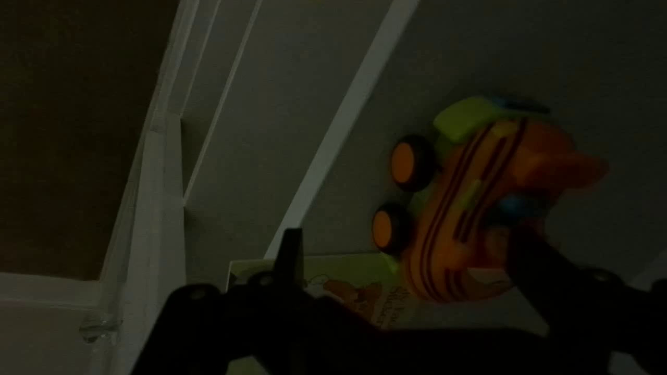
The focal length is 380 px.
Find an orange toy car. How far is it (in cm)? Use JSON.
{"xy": [503, 162], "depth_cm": 17.1}
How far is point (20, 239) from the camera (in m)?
0.859
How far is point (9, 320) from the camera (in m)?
0.850
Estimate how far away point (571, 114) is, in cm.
22.8
